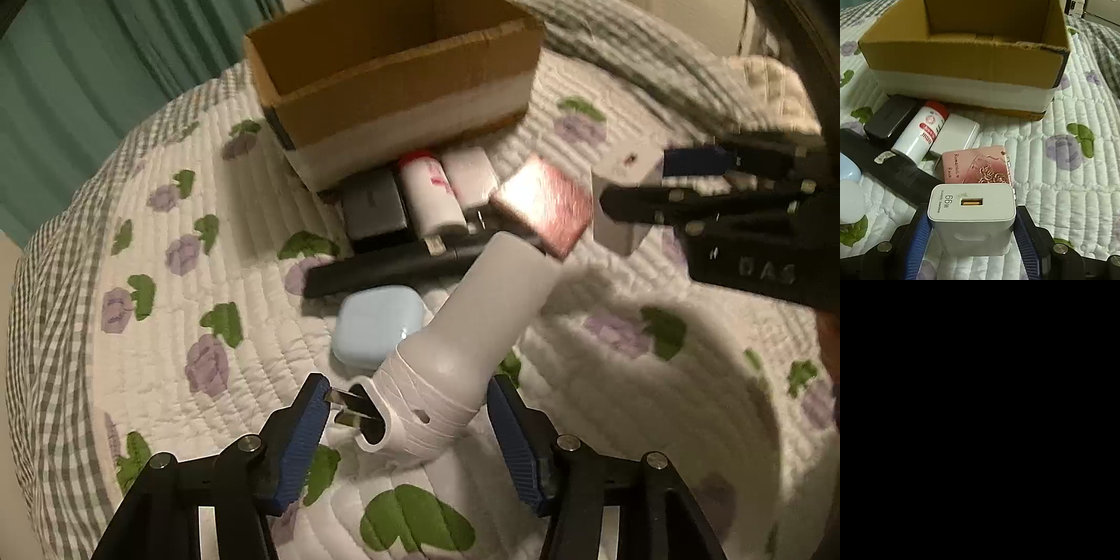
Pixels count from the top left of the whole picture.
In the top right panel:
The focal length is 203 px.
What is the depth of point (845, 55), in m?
0.296
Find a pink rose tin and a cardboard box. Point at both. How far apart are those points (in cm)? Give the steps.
Pink rose tin: at (976, 166), depth ≈ 19.8 cm
Cardboard box: at (973, 67), depth ≈ 17.2 cm
Gap in the image plane ≈ 9.0 cm
Depth gap = 19.8 - 17.2 = 2.6 cm
Straight-line distance = √(gap in the image plane² + depth gap²) = √(9.0² + 2.6²) = 9.4 cm
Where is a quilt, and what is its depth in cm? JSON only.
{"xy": [1088, 218], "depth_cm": 16.2}
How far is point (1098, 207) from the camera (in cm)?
16.4
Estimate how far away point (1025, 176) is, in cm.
20.1
